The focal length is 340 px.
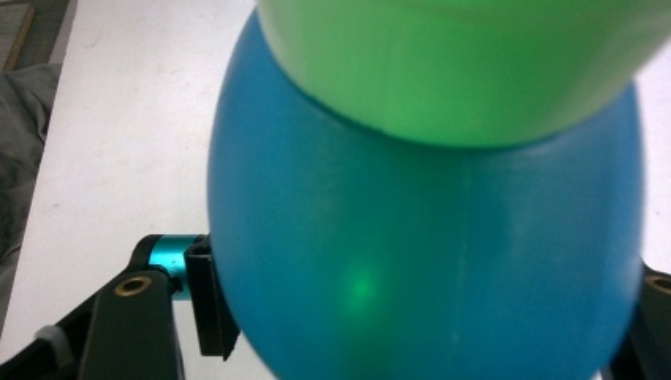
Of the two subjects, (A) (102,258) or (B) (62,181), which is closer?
(A) (102,258)

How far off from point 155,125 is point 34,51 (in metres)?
1.638

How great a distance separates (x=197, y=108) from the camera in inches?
9.96

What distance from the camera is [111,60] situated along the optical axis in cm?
28.1

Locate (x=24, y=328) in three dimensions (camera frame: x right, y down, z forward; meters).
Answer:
(-0.167, 0.074, 0.184)

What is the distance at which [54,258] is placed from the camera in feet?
0.661

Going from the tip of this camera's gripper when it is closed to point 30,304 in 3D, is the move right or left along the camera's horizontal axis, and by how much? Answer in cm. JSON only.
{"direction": "left", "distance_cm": 17.7}

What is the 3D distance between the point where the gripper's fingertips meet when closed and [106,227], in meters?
0.178

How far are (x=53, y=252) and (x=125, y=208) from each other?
0.152 feet

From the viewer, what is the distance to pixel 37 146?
28.9cm

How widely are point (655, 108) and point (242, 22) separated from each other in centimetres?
32.6

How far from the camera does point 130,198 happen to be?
0.717ft

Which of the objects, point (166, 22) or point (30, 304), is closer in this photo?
point (30, 304)

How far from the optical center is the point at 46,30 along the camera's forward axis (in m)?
1.429

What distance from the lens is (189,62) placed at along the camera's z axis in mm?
276

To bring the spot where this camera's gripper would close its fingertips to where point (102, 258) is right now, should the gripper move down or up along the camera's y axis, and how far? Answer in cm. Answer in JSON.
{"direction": "down", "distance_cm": 3.2}

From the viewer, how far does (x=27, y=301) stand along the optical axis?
0.190 m

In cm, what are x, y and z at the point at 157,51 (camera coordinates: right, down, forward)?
(-14.7, -11.6, 28.4)

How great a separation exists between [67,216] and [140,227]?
0.165ft

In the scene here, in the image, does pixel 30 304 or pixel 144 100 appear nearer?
pixel 30 304

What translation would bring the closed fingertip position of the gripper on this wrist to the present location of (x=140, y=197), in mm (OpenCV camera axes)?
(-133, -4, 106)

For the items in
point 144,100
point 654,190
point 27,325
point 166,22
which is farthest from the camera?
point 166,22

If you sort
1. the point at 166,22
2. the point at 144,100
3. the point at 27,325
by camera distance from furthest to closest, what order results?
the point at 166,22 > the point at 144,100 > the point at 27,325

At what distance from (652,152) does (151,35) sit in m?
0.390

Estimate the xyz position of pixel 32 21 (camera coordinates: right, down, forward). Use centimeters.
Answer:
(-128.4, -72.1, 145.6)

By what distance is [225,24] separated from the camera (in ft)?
0.978
